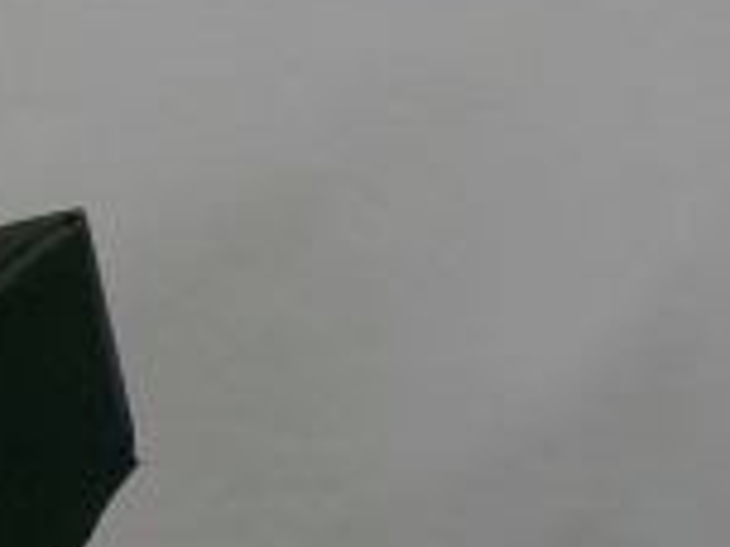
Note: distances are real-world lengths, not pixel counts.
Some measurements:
est. distance the spot at pixel (69,11) to the spot at pixel (573,487): 14.8 cm
measured depth of the spot at pixel (69,11): 24.0 cm
depth at the spot at pixel (684,175): 20.5 cm
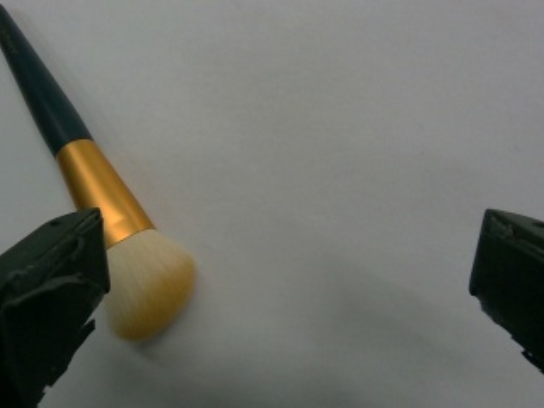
est. distance the spot at pixel (266,50) to the spot at pixel (187,344): 12.9 cm
measured depth of the spot at pixel (109,92): 16.3 cm
depth at the spot at pixel (90,145): 14.2 cm
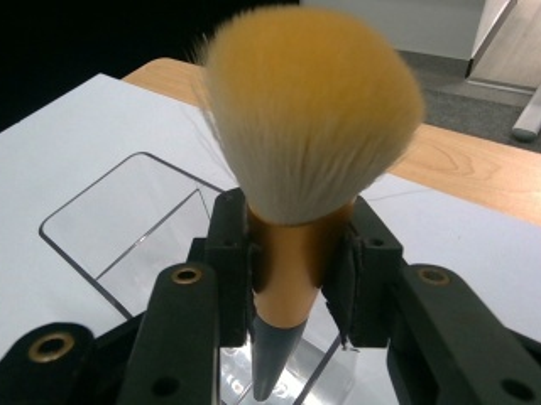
est. distance the spot at pixel (26,297) to the spot at pixel (531,157): 40.6 cm
measured depth of the spot at pixel (531,157): 31.0 cm
depth at the spot at pixel (22,34): 67.1 cm
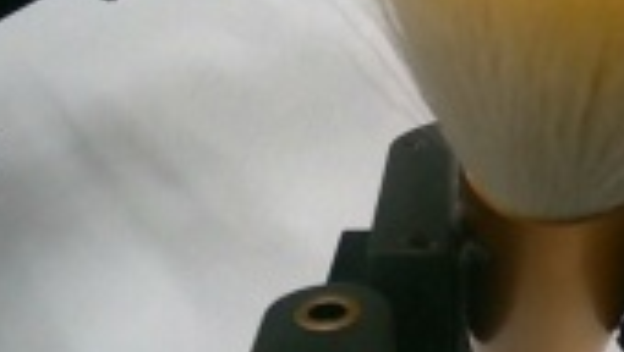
est. distance the spot at pixel (310,181) to the spot at pixel (541,350): 24.9 cm
measured depth of the spot at pixel (600,262): 8.2 cm
depth at the spot at pixel (108,49): 47.3 cm
